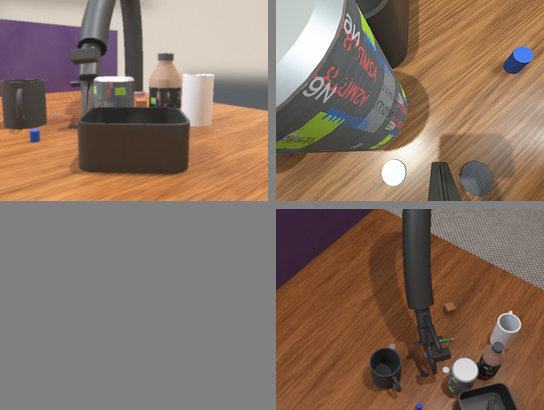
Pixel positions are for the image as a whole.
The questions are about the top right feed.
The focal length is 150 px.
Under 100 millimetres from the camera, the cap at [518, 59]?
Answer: No
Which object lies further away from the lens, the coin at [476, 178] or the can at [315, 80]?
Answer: coin
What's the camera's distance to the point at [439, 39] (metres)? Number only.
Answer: 0.160
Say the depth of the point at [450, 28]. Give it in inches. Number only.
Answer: 6.4
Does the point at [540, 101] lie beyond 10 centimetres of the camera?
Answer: Yes
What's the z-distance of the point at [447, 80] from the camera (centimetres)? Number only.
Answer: 14.5
